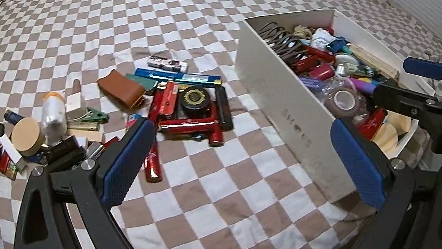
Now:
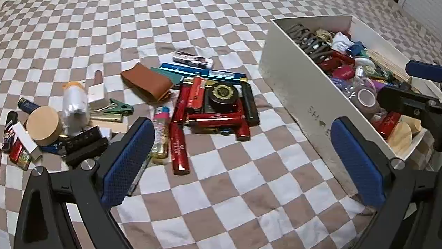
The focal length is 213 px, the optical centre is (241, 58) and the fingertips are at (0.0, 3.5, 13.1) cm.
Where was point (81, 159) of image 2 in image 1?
[60, 168]
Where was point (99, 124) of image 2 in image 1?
[76, 133]
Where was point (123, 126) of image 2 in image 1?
[99, 134]
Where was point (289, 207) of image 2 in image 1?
[263, 215]
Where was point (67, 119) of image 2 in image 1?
[45, 129]
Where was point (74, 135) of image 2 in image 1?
[53, 144]
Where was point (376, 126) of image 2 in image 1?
[356, 129]
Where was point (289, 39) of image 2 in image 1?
[260, 40]
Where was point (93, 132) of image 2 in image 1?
[70, 141]
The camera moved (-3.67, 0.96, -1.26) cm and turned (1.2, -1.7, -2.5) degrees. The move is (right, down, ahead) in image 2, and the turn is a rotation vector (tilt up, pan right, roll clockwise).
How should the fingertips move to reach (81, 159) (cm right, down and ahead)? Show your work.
Same point in image 1: (60, 168)
Lens distortion: too large to triangulate
Depth by eye ≈ 19.7 cm
Right of the camera ≈ -21.0 cm
Down from the camera ≈ 13.2 cm
From the fingertips = (right, down, depth) - fingertips = (-21.0, 13.2, 19.7) - (0.0, 3.5, 13.1) = (-21.0, 9.7, 6.6) cm
Between the fingers? no
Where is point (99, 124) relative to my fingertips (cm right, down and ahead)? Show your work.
Same point in image 1: (76, 133)
Lens distortion: too large to triangulate
Depth by eye ≈ 25.2 cm
Right of the camera ≈ -20.9 cm
Down from the camera ≈ 9.7 cm
From the fingertips = (right, down, depth) - fingertips = (-20.9, 9.7, 25.2) - (0.0, 3.5, 13.1) = (-20.9, 6.2, 12.1) cm
Between the fingers? no
